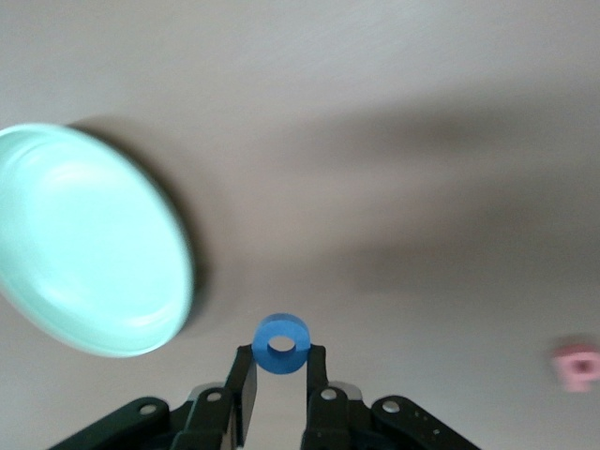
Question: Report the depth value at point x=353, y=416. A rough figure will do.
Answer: 11 centimetres

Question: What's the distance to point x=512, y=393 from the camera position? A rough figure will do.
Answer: 26 centimetres

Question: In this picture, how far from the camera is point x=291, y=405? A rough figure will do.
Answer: 32 centimetres

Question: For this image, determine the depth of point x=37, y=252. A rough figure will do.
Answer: 31 centimetres

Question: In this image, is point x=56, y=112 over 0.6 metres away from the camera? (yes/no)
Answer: No

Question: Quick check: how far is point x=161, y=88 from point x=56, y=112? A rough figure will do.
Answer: 9 centimetres

